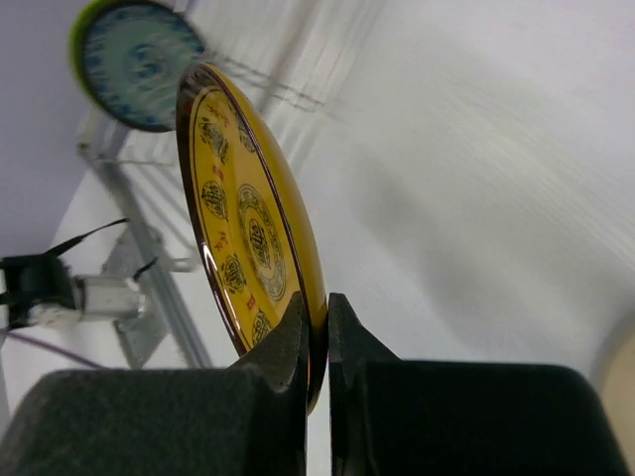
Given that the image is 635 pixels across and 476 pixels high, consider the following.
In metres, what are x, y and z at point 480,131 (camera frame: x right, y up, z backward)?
(0.118, 0.081, -0.289)

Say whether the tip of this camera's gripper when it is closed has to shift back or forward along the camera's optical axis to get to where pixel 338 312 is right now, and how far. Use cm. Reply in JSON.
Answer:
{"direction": "back", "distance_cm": 3.2}

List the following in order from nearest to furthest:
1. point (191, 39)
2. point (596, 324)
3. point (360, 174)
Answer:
point (596, 324), point (360, 174), point (191, 39)

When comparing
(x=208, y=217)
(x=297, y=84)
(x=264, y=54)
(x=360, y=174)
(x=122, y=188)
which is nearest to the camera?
(x=208, y=217)

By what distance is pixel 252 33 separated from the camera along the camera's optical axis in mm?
446

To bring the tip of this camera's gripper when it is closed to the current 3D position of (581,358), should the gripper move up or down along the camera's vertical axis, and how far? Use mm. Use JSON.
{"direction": "down", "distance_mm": 51}

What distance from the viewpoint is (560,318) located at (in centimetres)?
25.1

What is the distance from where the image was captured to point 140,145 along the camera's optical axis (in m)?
0.576

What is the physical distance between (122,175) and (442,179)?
507mm

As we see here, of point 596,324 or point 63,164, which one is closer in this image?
point 596,324

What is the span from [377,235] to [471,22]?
0.595 feet

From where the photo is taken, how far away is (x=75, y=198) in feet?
2.306

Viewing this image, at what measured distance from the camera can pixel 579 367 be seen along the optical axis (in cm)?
24.2

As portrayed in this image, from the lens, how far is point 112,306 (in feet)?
1.753

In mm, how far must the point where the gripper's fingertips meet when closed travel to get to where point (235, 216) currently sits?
76

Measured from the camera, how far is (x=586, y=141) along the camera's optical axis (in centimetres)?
24.8

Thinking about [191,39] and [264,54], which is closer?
[264,54]

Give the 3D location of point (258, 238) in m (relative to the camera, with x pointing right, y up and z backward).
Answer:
(-0.031, 0.001, -0.187)

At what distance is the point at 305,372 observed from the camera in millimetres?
81

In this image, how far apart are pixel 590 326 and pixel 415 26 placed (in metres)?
0.265

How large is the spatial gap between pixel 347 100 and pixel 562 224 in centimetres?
21.0

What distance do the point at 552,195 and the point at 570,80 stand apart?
7.7 cm

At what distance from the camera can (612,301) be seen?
0.235m

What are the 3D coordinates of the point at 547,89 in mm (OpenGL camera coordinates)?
(154, 103, -264)

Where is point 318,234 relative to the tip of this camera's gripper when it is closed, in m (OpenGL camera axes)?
(-0.001, 0.029, -0.222)

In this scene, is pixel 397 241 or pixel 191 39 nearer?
pixel 397 241

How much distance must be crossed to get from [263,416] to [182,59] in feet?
1.779
